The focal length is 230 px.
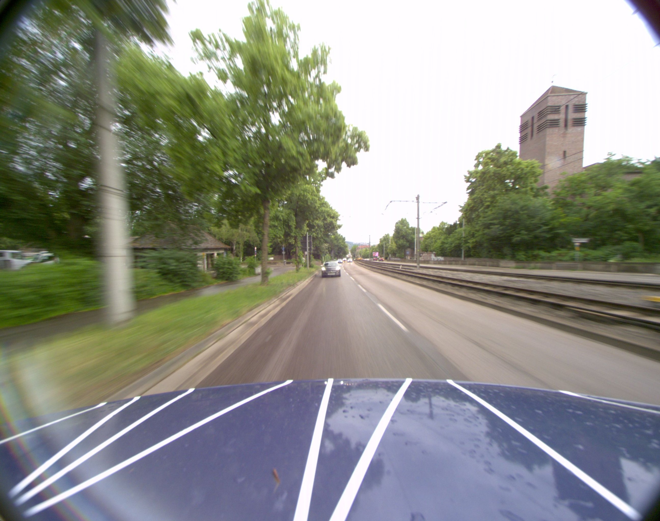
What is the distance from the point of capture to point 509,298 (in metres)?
8.92

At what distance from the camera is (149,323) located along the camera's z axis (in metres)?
5.40

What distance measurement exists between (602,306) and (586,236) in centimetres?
2793

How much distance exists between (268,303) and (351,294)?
15.9 feet

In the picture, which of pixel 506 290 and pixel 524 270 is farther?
pixel 524 270

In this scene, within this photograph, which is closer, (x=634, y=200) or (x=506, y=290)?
(x=506, y=290)

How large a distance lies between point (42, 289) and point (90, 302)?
1286 mm

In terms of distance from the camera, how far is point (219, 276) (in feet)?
53.6

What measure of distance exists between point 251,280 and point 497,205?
32.1m

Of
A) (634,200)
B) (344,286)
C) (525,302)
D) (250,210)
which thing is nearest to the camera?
(525,302)

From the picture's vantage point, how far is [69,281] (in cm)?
648

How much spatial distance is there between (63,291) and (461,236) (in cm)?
4431

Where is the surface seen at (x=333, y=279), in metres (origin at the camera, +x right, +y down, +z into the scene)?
(0.16, 1.34, 18.91)

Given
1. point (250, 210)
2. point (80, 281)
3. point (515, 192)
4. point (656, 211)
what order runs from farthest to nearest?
point (515, 192) → point (656, 211) → point (250, 210) → point (80, 281)

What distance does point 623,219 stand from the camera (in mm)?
25388

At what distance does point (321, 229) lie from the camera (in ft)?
98.9

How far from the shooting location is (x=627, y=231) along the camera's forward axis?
78.8ft

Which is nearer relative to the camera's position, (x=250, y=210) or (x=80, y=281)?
(x=80, y=281)

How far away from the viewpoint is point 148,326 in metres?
4.93

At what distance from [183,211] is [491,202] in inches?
1390

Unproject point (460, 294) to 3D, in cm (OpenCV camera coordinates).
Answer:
(547, 131, 979)

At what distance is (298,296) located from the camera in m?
10.9

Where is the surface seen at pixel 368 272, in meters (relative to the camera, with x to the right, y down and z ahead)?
(4.41, 1.09, 27.31)
